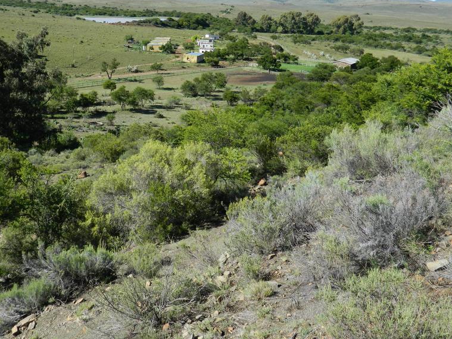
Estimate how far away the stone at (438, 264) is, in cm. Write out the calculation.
Edge pixels: (426, 267), (448, 262)
True size ≈ 30.1 cm
Size in the image = √((448 − 426)² + (267 − 262)²) = 23 px
Focal length ≈ 390 px
Depth = focal length × true size / size in the image = 390 × 30.1 / 23 = 510.4 cm
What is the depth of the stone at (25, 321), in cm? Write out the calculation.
Edge pixels: (18, 326), (35, 315)
True size ≈ 36.8 cm
Size in the image = √((35 − 18)² + (326 − 315)²) = 20 px
Depth = focal length × true size / size in the image = 390 × 36.8 / 20 = 717.6 cm
